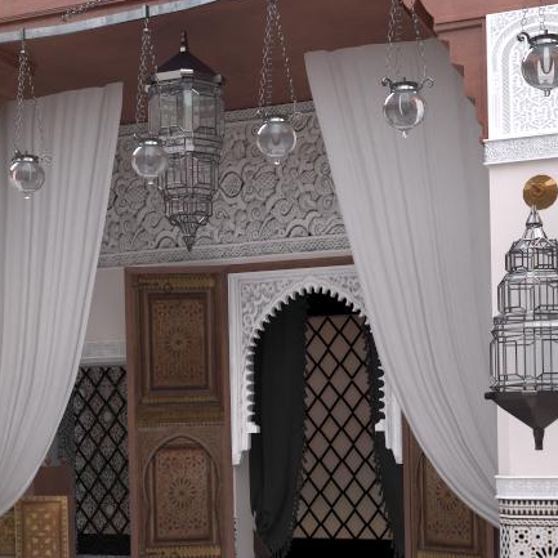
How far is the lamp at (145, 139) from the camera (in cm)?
239.9
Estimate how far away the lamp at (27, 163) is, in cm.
252.5
